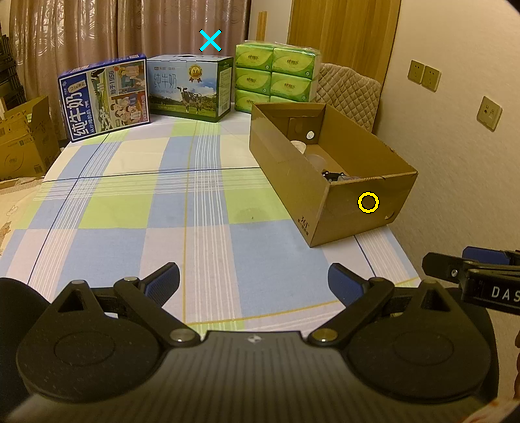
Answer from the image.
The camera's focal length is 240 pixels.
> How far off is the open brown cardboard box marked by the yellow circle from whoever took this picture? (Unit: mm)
360 mm
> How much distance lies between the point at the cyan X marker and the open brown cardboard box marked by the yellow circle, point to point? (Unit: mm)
1516 mm
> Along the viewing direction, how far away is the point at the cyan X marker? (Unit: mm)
1307 mm
